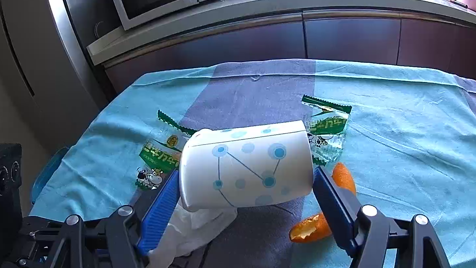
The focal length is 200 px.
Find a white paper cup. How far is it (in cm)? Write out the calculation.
Pixel: (248, 167)
Endpoints: (178, 172), (312, 160)
Span in the image = sqrt((312 - 178)**2 + (172 - 160)**2) = 135 px
True span ~ 7.9 cm
Distance = focal length * true span / span in the image = 200 * 7.9 / 135 = 11.7 cm
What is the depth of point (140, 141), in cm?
24.9
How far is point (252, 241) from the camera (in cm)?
13.3
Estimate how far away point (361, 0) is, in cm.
43.2
